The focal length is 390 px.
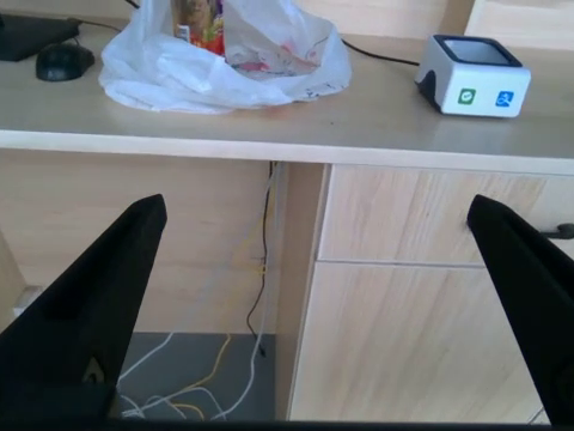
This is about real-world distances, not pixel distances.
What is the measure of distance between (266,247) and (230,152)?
0.632 m

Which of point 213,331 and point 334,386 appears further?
point 213,331

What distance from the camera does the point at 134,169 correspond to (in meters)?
0.865

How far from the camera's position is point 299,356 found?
1.856ft

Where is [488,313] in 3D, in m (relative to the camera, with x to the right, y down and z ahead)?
(0.279, 0.136, 0.534)

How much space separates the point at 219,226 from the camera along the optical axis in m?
0.959

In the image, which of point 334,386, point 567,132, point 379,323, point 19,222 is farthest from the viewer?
point 19,222

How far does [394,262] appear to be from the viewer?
0.469 meters

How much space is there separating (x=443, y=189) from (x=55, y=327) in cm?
38.9

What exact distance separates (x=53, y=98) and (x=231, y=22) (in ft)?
0.893

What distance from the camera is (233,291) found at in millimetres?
1108

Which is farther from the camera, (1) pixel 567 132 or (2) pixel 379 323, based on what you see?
(2) pixel 379 323

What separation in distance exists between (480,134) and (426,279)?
0.611 ft

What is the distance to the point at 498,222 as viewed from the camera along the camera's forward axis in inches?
4.40

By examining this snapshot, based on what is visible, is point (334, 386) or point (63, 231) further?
point (63, 231)

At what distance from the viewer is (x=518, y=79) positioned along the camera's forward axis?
424mm

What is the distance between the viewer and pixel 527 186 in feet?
1.319

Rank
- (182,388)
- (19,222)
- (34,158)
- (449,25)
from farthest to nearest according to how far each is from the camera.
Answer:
(182,388) > (19,222) > (34,158) > (449,25)

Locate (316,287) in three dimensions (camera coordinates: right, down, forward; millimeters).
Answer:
(36, 92, 490)

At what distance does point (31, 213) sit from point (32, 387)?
1059 millimetres

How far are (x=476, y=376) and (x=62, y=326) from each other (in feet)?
2.307

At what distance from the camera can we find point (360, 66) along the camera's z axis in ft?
1.836

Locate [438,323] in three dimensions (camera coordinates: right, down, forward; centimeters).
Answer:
(21.3, 15.4, 54.4)
